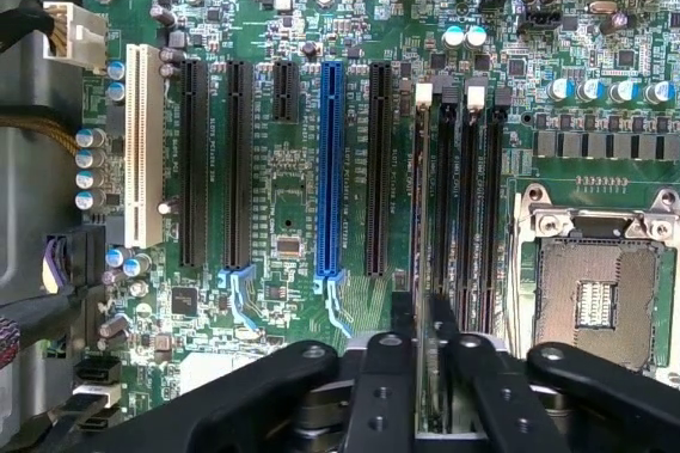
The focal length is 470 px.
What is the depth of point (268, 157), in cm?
20.8
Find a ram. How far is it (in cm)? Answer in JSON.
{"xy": [417, 239], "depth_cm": 20.3}
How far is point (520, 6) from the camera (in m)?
0.20
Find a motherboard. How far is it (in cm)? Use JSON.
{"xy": [286, 226], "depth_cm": 20.9}
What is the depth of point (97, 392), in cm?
20.9
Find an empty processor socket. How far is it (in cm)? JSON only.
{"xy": [594, 297], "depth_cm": 20.2}
